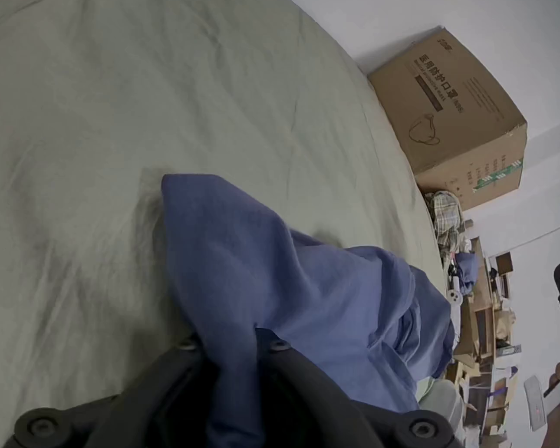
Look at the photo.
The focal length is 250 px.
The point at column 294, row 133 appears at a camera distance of 22.5 cm.
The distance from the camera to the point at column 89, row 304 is 7.0 cm.
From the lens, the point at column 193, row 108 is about 14.1 cm away.
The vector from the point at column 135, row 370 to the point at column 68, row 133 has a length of 10.9 cm.
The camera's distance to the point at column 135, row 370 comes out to 7.5 cm.
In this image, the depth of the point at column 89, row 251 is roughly 7.6 cm.
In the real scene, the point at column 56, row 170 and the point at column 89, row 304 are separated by 5.9 cm, point to point.
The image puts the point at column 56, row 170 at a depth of 7.2 cm.
